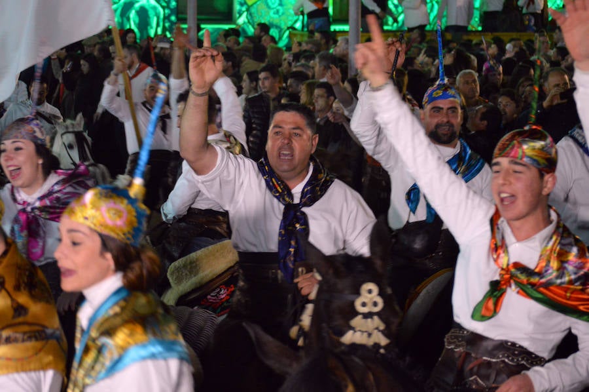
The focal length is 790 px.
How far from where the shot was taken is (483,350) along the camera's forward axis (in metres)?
3.23

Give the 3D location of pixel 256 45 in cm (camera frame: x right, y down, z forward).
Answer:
(-64, -249, 1311)

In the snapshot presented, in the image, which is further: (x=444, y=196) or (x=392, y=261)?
(x=392, y=261)

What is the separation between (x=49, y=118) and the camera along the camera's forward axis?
6.86m

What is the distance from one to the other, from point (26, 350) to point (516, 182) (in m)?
2.09

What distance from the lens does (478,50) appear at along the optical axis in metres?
12.6

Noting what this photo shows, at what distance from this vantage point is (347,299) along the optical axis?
112 inches

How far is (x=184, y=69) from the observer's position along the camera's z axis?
620cm

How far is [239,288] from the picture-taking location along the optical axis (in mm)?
4148

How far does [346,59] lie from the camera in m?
12.2

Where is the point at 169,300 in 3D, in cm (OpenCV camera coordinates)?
(-70, 59, 444)

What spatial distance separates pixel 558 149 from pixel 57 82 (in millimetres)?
8254

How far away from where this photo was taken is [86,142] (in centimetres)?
644

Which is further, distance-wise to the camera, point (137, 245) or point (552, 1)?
point (552, 1)

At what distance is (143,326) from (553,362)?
1.63 m

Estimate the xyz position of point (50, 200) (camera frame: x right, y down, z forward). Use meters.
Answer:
(-1.39, 0.03, 4.50)

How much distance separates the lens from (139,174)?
296 cm

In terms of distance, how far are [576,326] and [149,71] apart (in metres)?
6.68

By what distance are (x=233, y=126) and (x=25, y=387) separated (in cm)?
363

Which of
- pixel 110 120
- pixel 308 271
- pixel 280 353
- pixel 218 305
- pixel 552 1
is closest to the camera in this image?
pixel 280 353

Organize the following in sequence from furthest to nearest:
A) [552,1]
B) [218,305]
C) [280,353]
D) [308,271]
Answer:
[552,1], [218,305], [308,271], [280,353]

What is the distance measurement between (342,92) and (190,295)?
3.38 meters

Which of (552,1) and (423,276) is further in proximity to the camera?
(552,1)
